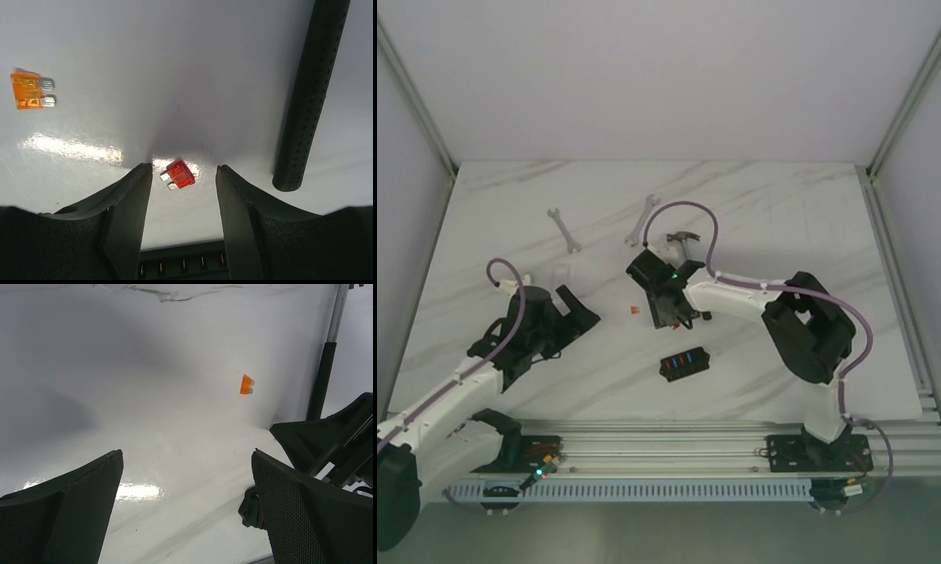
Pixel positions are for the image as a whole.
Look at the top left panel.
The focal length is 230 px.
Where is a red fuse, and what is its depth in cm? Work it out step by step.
Position in the image: (177, 173)
Edge pixels: (168, 164), (184, 187)
Apparent size = sqrt((184 - 168)**2 + (187 - 164)**2) = 28 px
Actual size ~ 2.0 cm
Distance = focal length * actual size / apparent size = 230 * 2.0 / 28 = 16.4 cm
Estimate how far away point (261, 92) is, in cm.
13.8
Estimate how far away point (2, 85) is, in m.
0.122
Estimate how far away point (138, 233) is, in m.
0.112
